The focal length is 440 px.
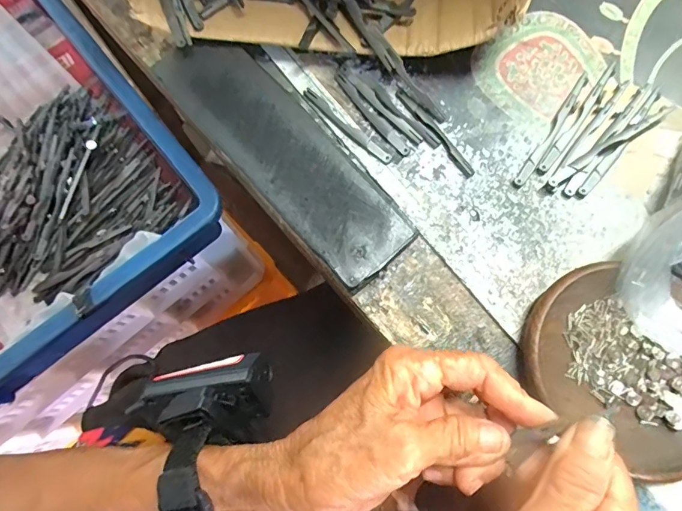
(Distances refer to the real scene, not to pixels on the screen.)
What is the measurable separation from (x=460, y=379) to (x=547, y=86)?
0.225m

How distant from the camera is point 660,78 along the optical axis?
1.021 ft

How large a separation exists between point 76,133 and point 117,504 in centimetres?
32.1

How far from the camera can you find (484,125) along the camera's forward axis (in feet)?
1.002

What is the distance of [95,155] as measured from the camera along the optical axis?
402mm

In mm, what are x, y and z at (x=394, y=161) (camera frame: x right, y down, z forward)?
(36, -63, 298)

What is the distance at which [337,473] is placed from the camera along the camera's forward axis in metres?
0.187

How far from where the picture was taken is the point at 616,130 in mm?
298

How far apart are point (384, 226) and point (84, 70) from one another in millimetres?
357

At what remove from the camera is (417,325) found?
272mm

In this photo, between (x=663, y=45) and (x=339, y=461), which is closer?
(x=339, y=461)

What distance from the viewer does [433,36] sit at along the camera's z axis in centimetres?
29.9

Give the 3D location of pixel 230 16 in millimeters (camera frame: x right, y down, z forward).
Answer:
(-77, -167, 310)

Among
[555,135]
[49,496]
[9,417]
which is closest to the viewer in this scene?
[49,496]

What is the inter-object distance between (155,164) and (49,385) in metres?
0.265

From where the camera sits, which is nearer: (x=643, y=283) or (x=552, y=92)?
(x=643, y=283)

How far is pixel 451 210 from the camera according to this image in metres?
0.289

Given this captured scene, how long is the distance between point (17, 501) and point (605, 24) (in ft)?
1.564

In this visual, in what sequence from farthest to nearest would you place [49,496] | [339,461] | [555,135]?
1. [555,135]
2. [49,496]
3. [339,461]

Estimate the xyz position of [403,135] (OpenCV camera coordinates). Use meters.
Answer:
(0.042, -0.082, 0.303)

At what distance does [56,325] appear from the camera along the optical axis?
0.311m

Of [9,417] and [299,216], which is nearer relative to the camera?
[299,216]

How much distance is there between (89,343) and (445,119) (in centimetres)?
41.5
